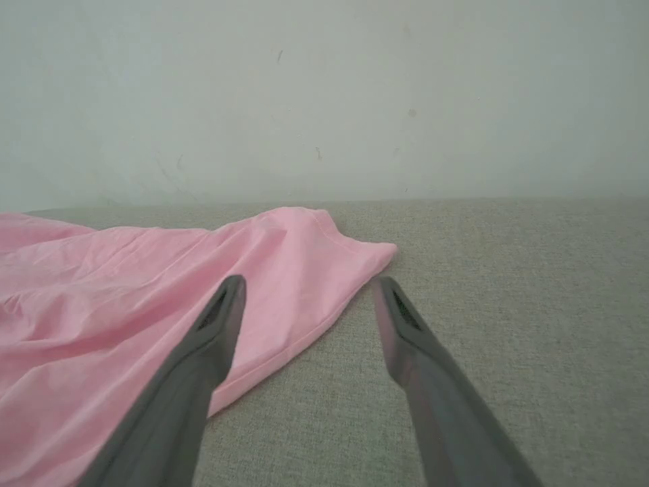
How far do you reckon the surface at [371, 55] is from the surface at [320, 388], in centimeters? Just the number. 36.5
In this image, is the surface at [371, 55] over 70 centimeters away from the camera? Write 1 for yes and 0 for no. 0
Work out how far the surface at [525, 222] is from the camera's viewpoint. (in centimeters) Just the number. 29.3
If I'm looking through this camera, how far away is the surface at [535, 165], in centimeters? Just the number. 43.5
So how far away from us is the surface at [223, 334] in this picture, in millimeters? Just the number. 83
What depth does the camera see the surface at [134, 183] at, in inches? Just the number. 22.7
